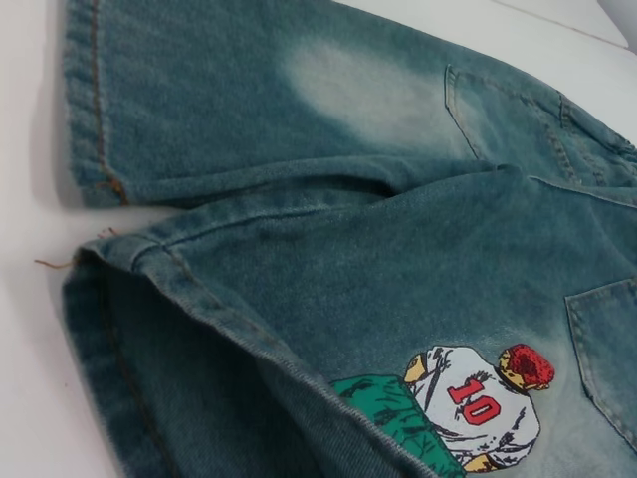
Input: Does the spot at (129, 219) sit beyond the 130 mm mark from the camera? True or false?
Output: true
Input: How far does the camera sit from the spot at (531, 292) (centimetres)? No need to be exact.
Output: Its depth is about 33 cm.
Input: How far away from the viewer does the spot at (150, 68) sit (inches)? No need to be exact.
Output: Roughly 11 in.
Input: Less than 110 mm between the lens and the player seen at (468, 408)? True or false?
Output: false
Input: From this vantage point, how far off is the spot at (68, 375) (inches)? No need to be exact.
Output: Maybe 7 in.
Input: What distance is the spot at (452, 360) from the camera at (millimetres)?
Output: Roughly 269 mm from the viewpoint.
